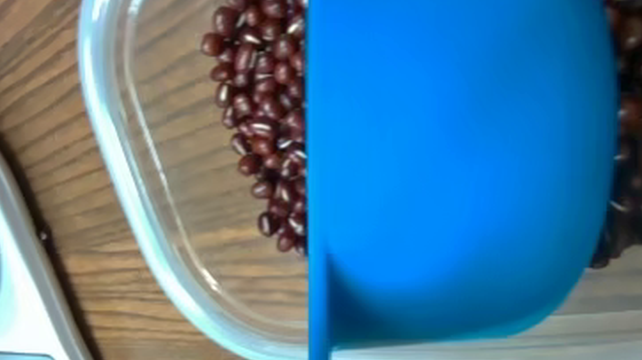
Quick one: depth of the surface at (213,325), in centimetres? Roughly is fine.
Roughly 16 cm from the viewpoint.

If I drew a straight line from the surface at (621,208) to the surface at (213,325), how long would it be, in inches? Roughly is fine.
Just about 4 in.

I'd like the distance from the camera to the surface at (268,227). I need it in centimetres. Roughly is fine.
About 18 cm.

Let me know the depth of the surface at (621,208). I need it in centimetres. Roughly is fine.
That's 12 cm.

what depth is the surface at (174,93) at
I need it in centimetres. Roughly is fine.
Somewhere near 23 cm.

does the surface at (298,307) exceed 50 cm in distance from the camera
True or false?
false

